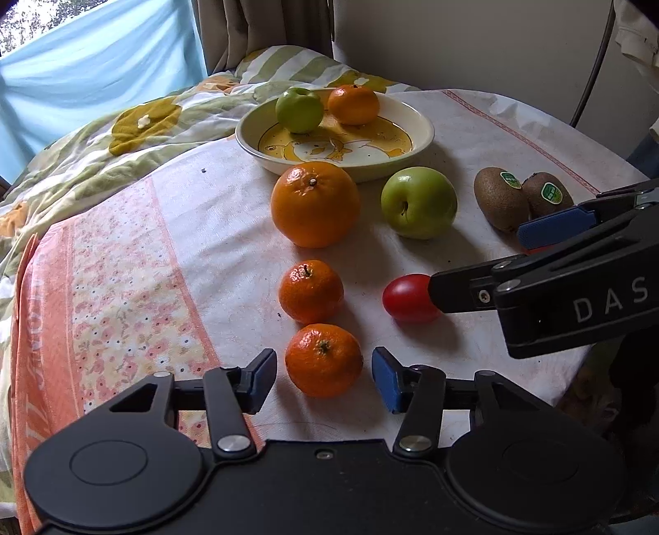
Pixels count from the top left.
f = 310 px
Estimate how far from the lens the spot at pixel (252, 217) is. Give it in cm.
24.0
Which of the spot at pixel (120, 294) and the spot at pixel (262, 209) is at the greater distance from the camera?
spot at pixel (262, 209)
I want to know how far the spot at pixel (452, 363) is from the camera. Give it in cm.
16.4
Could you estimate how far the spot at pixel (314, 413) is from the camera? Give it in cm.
15.1
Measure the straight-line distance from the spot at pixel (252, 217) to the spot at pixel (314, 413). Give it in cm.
16.0
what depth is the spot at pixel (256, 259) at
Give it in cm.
21.4
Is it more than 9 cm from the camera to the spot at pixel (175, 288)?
yes
